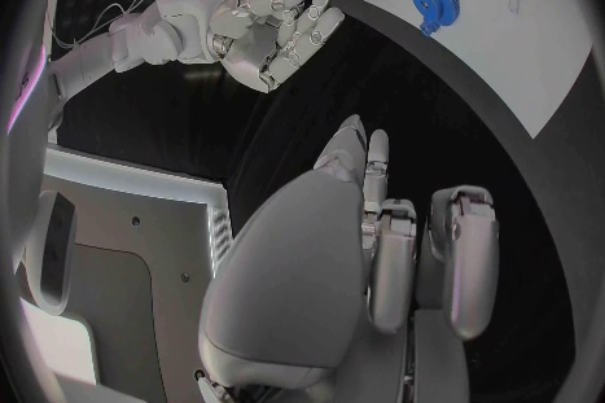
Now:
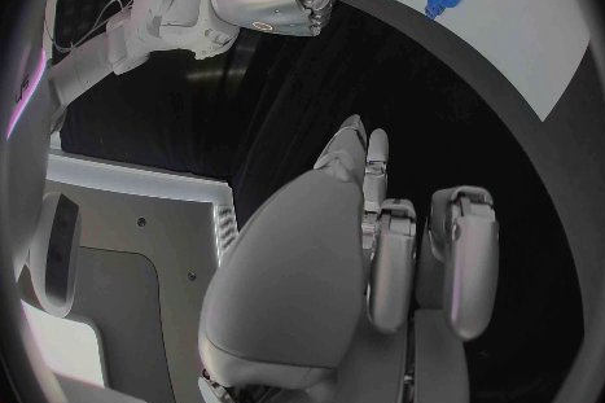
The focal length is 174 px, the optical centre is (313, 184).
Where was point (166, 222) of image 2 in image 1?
[160, 222]
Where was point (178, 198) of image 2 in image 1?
[172, 198]
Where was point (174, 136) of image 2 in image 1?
[170, 136]
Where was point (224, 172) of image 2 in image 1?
[219, 174]
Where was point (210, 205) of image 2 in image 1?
[205, 206]
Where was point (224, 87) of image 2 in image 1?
[221, 89]
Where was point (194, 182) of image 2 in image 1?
[189, 182]
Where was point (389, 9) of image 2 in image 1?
[386, 22]
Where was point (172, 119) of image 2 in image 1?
[169, 119]
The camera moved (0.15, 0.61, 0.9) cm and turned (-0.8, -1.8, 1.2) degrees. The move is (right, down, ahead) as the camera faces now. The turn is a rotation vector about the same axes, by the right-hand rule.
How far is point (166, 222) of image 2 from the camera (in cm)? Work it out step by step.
In image 1: (160, 222)
Lens distortion: too large to triangulate
Depth by eye ≈ 104.6 cm
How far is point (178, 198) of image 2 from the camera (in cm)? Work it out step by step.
In image 1: (172, 198)
Lens distortion: too large to triangulate
Depth by eye ≈ 120.5 cm
